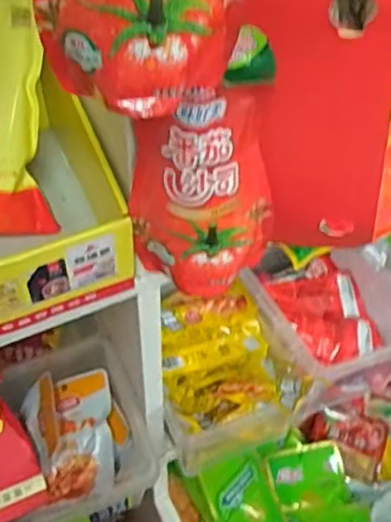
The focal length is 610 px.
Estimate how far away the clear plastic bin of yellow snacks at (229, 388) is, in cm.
66.5
